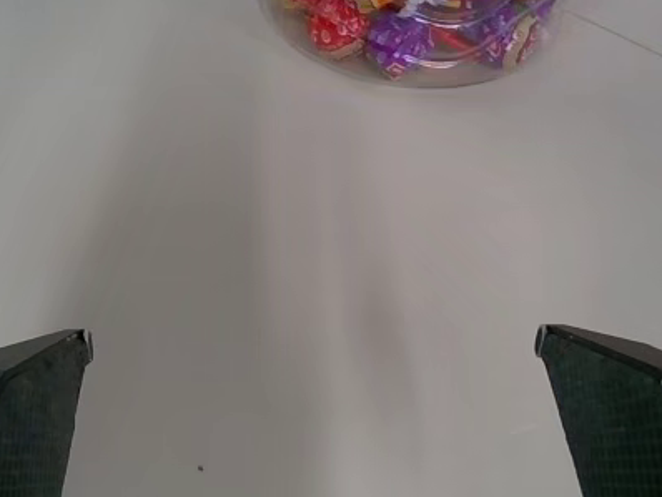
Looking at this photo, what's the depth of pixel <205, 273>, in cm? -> 21.7 centimeters.
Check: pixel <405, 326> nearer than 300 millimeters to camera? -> Yes
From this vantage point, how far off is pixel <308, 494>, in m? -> The depth is 0.172 meters.
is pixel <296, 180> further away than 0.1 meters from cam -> Yes
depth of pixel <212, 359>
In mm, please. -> I'd say 197 millimeters.
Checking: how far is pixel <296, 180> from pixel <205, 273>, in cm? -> roughly 5.4 centimeters
